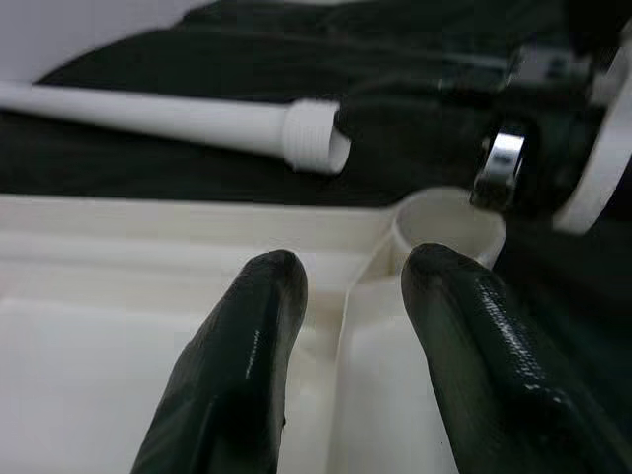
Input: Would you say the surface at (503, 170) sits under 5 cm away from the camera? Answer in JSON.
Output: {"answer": false}
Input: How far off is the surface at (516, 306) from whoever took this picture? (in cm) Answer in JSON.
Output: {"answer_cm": 6.7}
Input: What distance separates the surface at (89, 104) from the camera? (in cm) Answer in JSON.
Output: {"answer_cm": 35.1}
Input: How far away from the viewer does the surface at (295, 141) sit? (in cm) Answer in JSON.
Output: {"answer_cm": 26.3}
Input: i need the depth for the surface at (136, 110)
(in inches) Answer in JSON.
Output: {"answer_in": 12.8}
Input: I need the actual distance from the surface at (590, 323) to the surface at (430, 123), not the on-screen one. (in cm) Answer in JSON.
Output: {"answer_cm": 11.3}
